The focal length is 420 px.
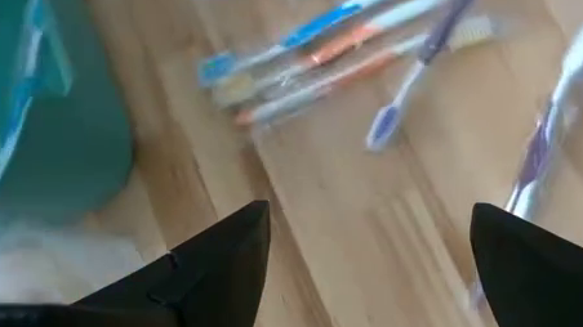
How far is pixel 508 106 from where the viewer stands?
0.267 meters

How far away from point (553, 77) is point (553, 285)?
0.247 metres

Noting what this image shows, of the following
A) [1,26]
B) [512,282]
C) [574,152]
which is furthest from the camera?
[1,26]

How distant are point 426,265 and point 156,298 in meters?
0.240

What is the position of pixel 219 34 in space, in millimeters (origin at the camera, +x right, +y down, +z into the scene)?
(-53, -98, 320)

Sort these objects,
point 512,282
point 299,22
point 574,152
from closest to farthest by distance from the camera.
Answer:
point 512,282, point 574,152, point 299,22

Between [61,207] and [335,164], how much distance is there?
17.7 centimetres

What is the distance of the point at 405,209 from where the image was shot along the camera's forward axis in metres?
0.278

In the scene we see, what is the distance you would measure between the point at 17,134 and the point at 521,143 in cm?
28.4

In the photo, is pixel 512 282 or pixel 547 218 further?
pixel 547 218

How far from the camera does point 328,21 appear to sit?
29.4cm

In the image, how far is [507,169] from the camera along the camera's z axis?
0.264 m

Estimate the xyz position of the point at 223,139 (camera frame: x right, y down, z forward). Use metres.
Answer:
(-0.048, -0.017, 0.310)

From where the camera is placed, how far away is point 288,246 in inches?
11.54

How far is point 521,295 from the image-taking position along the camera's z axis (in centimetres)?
7.9

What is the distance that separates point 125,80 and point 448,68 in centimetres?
24.1

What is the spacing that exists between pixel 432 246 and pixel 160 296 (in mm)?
240

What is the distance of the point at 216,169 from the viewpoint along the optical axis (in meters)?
0.309

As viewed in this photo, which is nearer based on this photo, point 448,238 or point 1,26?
point 448,238

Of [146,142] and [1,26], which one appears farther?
[1,26]

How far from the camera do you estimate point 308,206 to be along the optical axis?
292 millimetres

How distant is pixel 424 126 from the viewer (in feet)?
0.912

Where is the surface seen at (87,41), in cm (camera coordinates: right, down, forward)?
(-14.1, -8.5, 30.3)
